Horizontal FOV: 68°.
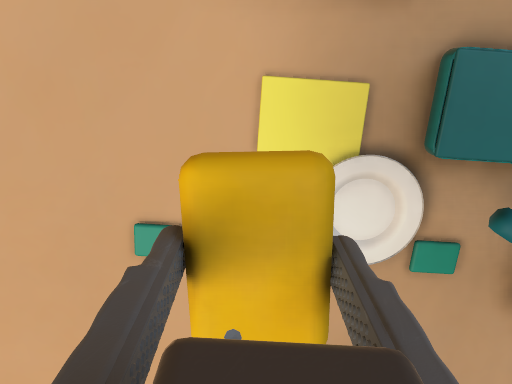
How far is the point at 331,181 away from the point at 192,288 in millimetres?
69

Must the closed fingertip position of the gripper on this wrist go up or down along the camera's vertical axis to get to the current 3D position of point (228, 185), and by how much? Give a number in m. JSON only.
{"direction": "up", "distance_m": 0.027}

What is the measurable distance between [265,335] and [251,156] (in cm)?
7.3

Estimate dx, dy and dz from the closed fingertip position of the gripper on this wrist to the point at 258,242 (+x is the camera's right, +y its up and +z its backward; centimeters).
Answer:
(0.0, 0.6, 2.5)

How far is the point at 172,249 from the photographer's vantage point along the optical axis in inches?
5.56

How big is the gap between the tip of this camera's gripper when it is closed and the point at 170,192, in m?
0.167

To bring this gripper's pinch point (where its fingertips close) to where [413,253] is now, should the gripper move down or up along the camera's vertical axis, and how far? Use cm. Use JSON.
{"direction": "down", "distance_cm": 2.9}

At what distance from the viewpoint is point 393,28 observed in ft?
0.916

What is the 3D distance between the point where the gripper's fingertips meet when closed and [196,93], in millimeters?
167

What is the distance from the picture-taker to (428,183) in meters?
0.315

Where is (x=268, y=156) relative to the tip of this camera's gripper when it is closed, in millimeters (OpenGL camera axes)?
(4, 38, 28)

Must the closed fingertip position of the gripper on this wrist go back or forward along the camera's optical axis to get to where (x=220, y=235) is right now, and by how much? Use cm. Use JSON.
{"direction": "back", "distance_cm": 2.6}

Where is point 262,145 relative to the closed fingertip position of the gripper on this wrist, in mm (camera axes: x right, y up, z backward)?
(4, 61, -133)

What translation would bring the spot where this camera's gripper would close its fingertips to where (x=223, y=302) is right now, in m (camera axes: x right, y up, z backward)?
(-0.014, -0.019, 0.017)

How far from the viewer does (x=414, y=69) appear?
28.8cm

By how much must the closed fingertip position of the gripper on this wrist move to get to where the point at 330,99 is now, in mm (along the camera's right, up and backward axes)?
(56, 95, -123)

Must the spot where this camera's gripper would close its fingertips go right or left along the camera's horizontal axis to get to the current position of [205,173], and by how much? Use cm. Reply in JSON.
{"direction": "left", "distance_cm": 1.9}

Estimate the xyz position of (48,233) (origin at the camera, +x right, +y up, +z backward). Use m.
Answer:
(-0.178, -0.036, -0.326)

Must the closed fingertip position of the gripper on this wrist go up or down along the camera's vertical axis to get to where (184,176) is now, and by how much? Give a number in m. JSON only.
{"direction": "up", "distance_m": 0.030}

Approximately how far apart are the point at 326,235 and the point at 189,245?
0.052m
